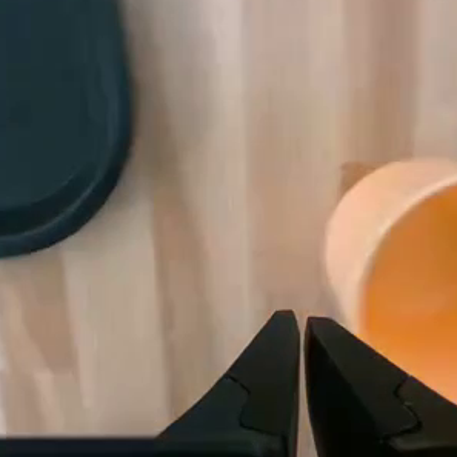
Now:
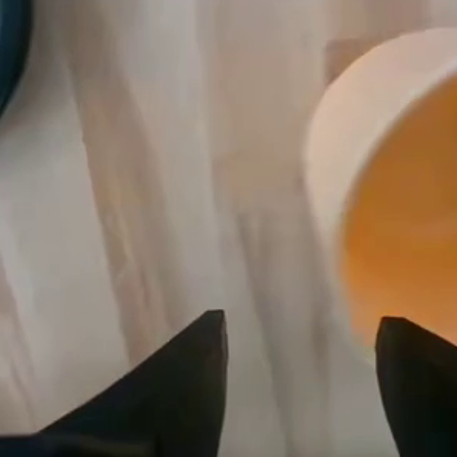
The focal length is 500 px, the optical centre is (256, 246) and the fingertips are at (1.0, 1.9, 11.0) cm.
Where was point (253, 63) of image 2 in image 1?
[286, 177]
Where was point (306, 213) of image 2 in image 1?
[326, 290]
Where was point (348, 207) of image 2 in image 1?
[362, 286]
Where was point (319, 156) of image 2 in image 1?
[336, 248]
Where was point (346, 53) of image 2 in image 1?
[356, 172]
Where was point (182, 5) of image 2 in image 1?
[235, 136]
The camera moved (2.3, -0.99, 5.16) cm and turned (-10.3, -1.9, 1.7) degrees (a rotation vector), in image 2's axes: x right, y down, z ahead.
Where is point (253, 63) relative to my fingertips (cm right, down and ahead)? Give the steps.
In image 1: (286, 177)
Lens distortion: small
Without the rotation = (286, 177) rotated by (10.3, 1.9, -1.7) degrees = (301, 81)
Parallax in x = 301 - 253 = 48 px
Pixels from centre = 301 - 256 = 45 px
Depth = (focal length × move right - pixels from centre × move ahead) / parallax = (500 × 2.3 - 45 × 5.16) / 48 = (1150 - 232.2) / 48 = 917.8 / 48 = 19.1 cm
Right of the camera = (x - centre x) × depth / focal length = (253 - 256) × 19.1 / 500 = -0.1 cm
Down from the camera = (y - centre y) × depth / focal length = (63 - 246) × 19.1 / 500 = -7.0 cm
Offset = (right, down, depth) - fingertips = (-0.1, -7.0, 19.1) - (1.0, 1.9, 11.0) = (-1.1, -8.9, 8.1) cm
Between the fingers? no
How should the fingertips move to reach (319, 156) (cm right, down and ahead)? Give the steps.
In image 1: (336, 248)
Lens distortion: small
Without the rotation = (336, 248) rotated by (10.3, 1.9, -1.7) degrees = (353, 154)
Parallax in x = 353 - 319 = 34 px
Pixels from centre = 353 - 256 = 97 px
Depth = (focal length × move right - pixels from centre × move ahead) / parallax = (500 × 2.3 - 97 × 5.16) / 34 = (1150 - 500.52) / 34 = 649.48 / 34 = 19.1 cm
Right of the camera = (x - centre x) × depth / focal length = (319 - 256) × 19.1 / 500 = 2.4 cm
Down from the camera = (y - centre y) × depth / focal length = (156 - 246) × 19.1 / 500 = -3.4 cm
Offset = (right, down, depth) - fingertips = (2.4, -3.4, 19.1) - (1.0, 1.9, 11.0) = (1.4, -5.3, 8.1) cm
Between the fingers? no
